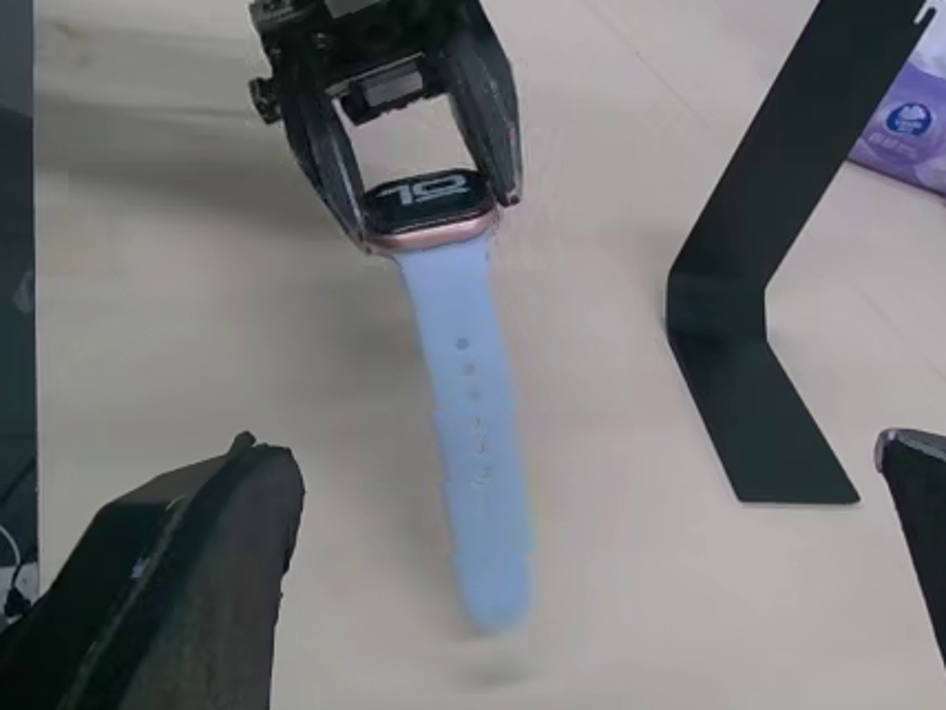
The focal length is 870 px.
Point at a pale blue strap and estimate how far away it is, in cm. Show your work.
Position in the image: (445, 277)
Endpoints: (441, 249), (514, 625)
Apparent span = sqrt((514 - 441)**2 + (625 - 249)**2) = 383 px
True span ~ 10.4 cm
Distance = focal length * true span / apparent span = 870 * 10.4 / 383 = 23.6 cm
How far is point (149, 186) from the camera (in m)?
0.346
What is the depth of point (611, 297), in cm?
39.4
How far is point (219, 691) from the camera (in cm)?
7.2
